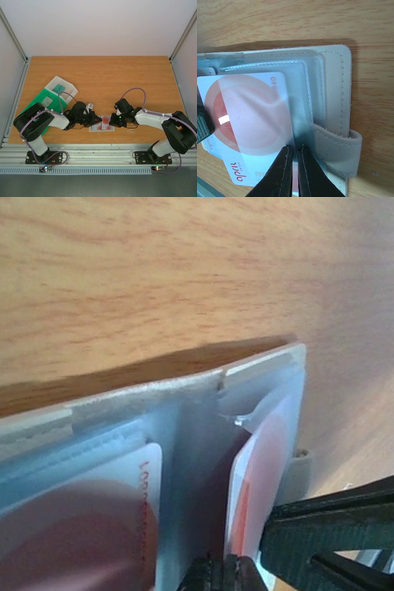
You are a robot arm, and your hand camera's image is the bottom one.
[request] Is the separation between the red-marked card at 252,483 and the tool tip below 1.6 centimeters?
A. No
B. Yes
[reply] A
